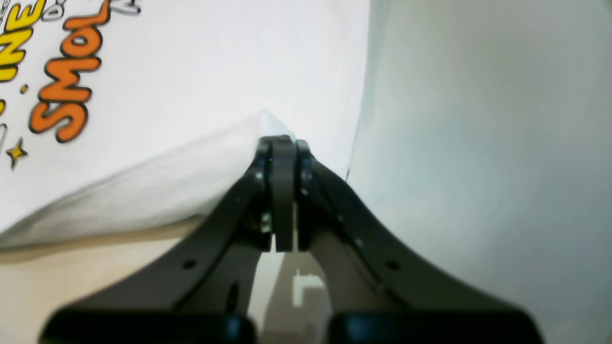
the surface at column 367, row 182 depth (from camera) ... 0.198 meters
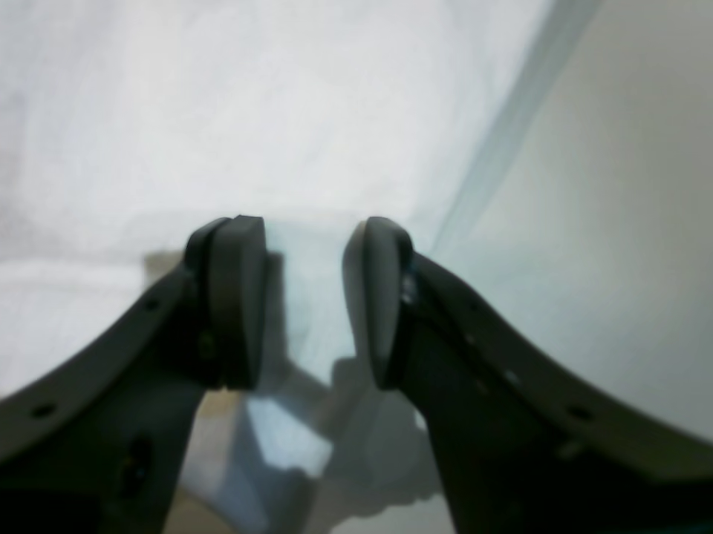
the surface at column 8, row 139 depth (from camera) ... 0.103 meters
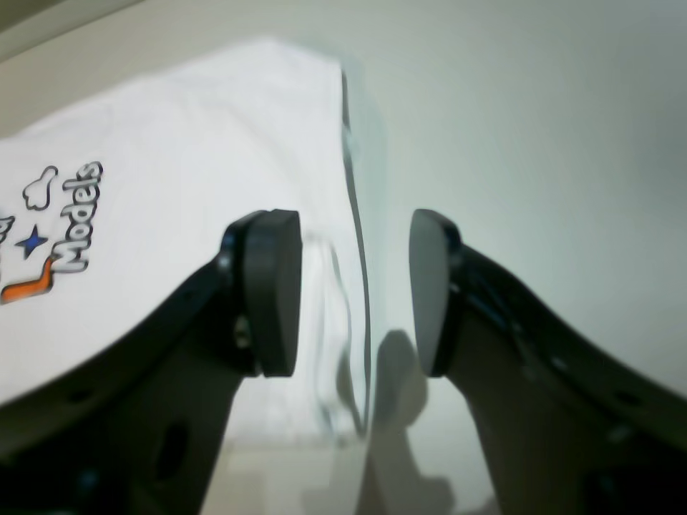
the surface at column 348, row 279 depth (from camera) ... 0.231 meters
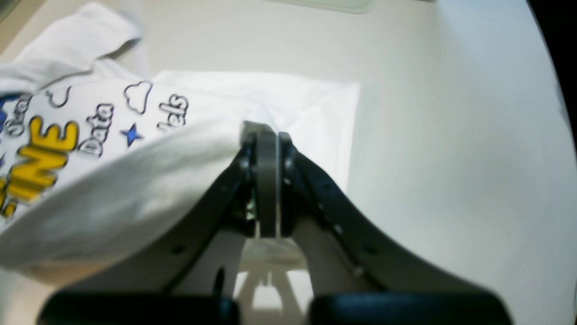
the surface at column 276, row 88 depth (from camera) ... 0.335 meters
